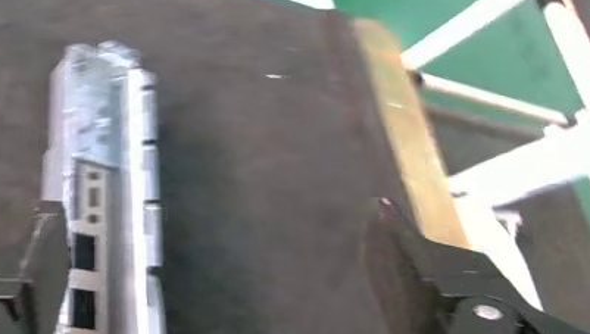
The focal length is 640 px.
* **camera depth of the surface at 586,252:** 1503 mm
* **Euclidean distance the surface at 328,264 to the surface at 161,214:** 93 mm
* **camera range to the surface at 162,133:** 269 mm
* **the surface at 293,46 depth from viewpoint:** 357 mm
